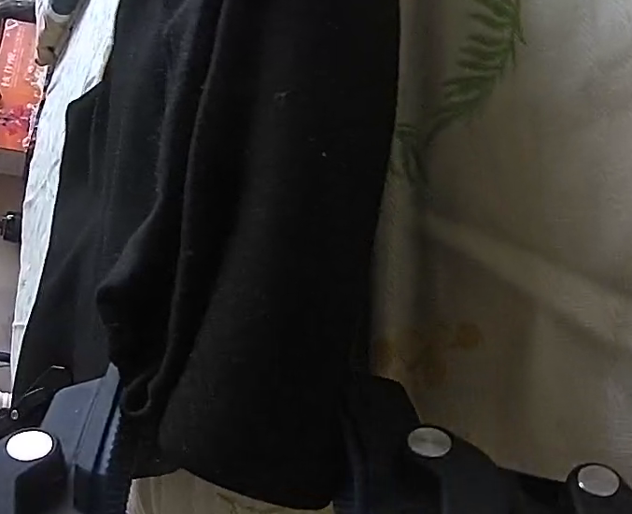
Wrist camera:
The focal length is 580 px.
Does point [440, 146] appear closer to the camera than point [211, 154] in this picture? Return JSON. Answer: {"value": false}
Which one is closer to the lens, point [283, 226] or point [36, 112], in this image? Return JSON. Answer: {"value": "point [283, 226]"}
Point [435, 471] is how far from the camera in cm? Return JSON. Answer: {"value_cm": 7.7}
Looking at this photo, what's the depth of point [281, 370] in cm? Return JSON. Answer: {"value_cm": 9.2}
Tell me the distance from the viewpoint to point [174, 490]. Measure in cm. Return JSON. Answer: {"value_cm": 25.1}
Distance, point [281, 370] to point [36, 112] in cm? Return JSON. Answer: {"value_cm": 196.1}
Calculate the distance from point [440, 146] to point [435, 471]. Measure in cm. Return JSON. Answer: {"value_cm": 7.4}
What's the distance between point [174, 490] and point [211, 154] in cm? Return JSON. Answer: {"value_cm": 20.6}
